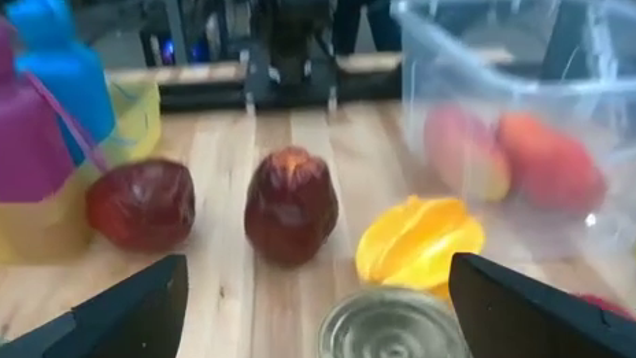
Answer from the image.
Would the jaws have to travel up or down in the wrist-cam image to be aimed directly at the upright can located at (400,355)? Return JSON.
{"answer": "down"}
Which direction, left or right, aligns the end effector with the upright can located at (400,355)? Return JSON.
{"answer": "right"}
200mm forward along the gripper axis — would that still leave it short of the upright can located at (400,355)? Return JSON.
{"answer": false}
